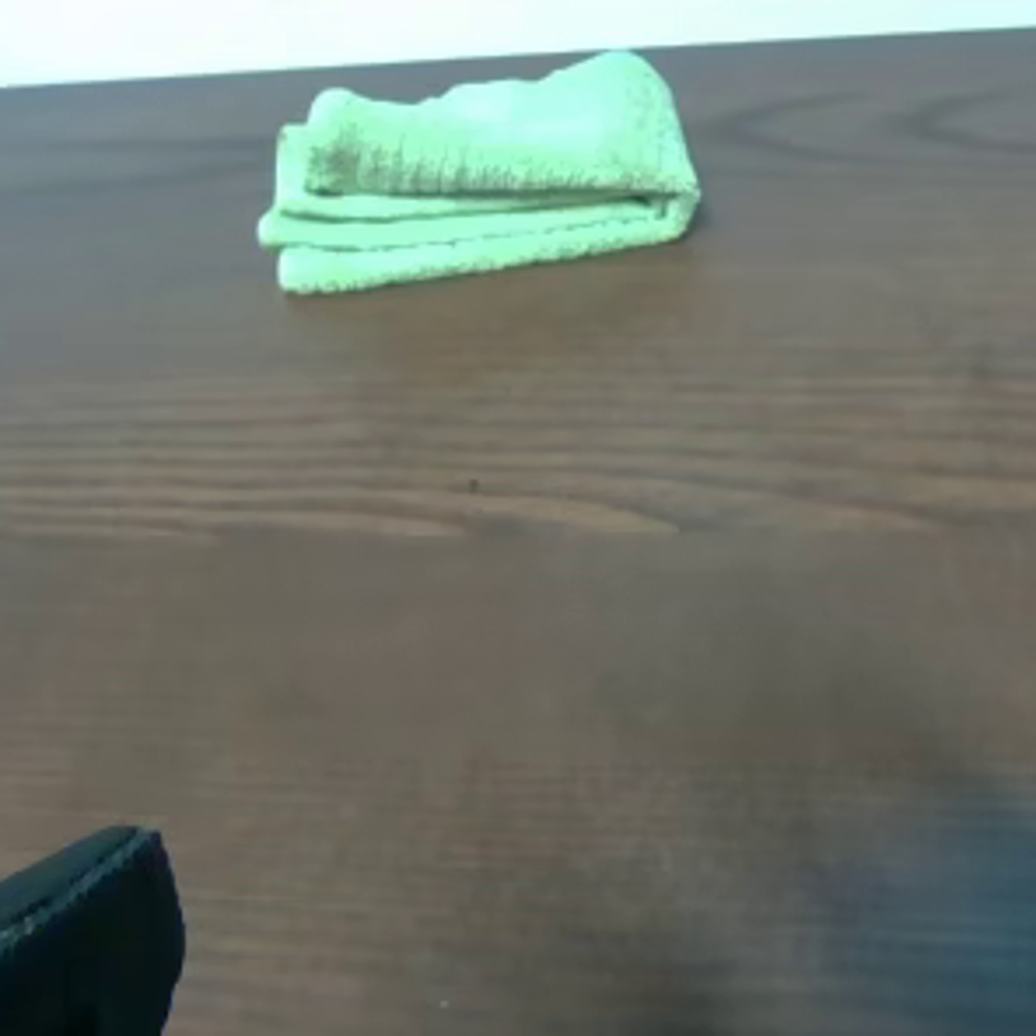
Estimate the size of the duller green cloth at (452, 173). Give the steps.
Physical size ≈ 15.9 cm
Opposite edges: (276, 199), (681, 140)
Size in the image = √((681 - 276)² + (199 - 140)²) = 409 px
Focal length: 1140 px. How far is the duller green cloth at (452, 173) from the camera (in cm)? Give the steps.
Depth = focal length · physical size / size in the image = 1140 · 15.9 / 409 = 44.3 cm
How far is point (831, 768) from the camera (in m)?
0.267
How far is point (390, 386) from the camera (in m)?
0.391
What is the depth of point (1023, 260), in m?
0.415
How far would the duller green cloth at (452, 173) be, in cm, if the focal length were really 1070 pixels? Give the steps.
Depth = focal length · physical size / size in the image = 1070 · 15.9 / 409 = 41.6 cm
